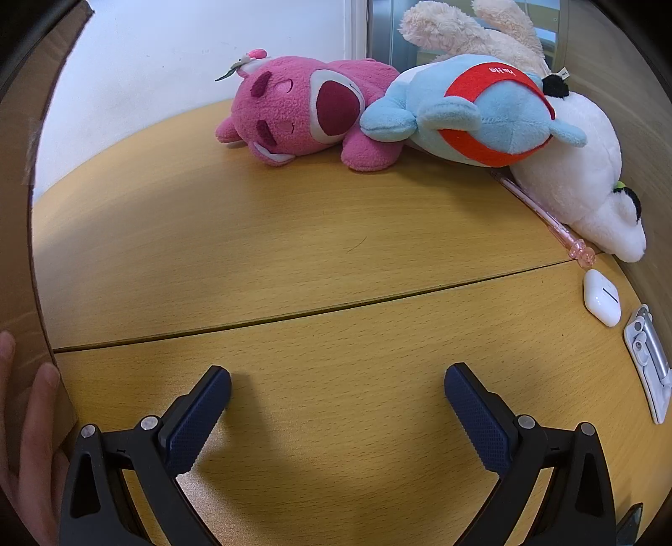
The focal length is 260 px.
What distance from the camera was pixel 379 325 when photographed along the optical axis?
12.9 cm

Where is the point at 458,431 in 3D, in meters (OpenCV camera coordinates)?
(0.056, 0.063, 0.095)

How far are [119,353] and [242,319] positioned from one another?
0.294 feet

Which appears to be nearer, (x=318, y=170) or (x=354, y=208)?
(x=354, y=208)

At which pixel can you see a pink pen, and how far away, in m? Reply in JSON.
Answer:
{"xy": [546, 219], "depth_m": 0.181}

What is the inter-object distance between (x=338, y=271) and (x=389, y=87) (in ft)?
0.64

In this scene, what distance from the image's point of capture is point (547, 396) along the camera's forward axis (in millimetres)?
98

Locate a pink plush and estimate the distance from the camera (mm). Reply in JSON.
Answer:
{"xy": [303, 114], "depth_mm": 182}

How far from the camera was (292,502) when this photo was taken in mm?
79

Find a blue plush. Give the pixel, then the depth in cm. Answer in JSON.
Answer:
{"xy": [475, 114], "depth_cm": 10.7}

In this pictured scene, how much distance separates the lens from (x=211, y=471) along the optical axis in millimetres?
85

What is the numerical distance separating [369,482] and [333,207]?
0.17m

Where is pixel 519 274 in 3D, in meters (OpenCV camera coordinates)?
(0.129, -0.012, 0.149)

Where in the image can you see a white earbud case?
(602, 296)

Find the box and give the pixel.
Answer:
(17, 210)

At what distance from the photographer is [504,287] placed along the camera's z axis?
0.14m

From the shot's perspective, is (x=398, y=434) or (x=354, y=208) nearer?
(x=398, y=434)

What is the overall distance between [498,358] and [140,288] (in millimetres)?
230

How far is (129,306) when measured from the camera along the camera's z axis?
13.6 cm

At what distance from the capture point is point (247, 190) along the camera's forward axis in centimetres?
20.8

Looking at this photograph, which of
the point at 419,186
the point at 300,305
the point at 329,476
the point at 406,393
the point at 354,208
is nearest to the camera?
the point at 329,476

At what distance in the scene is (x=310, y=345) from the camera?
0.12 meters

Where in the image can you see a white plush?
(588, 189)
